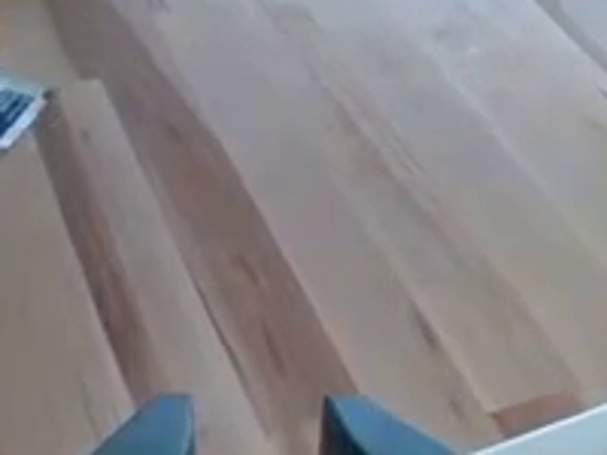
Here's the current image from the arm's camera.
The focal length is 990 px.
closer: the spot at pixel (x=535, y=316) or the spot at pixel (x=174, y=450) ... The spot at pixel (x=174, y=450).
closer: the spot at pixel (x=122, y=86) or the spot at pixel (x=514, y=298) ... The spot at pixel (x=514, y=298).
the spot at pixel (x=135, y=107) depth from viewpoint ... 503 mm.
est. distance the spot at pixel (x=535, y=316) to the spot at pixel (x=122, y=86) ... 238 mm.
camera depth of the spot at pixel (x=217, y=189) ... 468 mm.
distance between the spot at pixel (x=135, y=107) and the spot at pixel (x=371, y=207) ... 133 mm.
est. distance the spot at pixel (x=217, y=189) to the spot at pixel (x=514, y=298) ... 144 mm.
